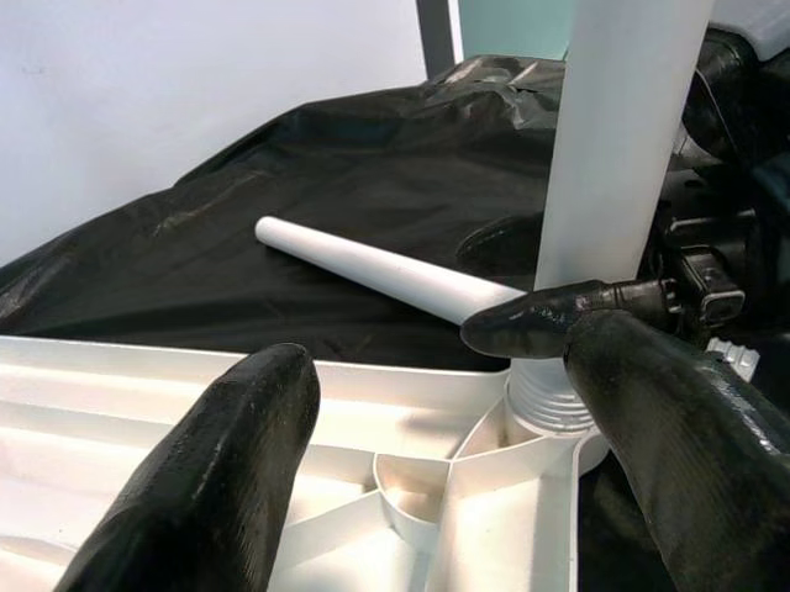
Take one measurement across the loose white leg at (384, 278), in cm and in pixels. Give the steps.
Real span: about 3.0 cm
Edge pixels: (380, 293), (392, 252)
Apparent span = sqrt((392 - 380)^2 + (293 - 252)^2) = 43 px
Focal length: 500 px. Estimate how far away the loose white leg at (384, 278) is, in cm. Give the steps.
Depth = focal length * real span / apparent span = 500 * 3.0 / 43 = 34.9 cm
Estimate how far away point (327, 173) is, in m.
0.522
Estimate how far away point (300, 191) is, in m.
0.499
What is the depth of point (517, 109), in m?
0.539
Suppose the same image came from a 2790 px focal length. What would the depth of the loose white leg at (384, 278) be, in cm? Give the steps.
Depth = focal length * real span / apparent span = 2790 * 3.0 / 43 = 194.7 cm
